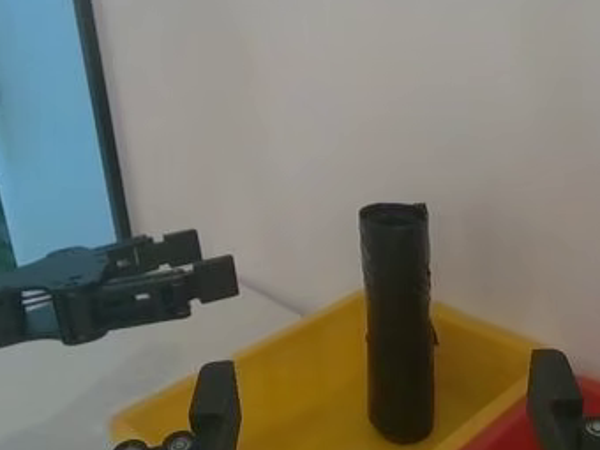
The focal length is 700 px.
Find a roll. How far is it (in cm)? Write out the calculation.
Position in the image: (397, 323)
Edges: (394, 204), (405, 444)
Size in pixels = sqrt((405 - 394)**2 + (444 - 204)**2) = 240 px
Actual size ~ 16.2 cm
Distance = focal length * actual size / size in pixels = 700 * 16.2 / 240 = 47.2 cm
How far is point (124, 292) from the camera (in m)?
0.29
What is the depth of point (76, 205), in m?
1.16
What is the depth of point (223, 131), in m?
0.69
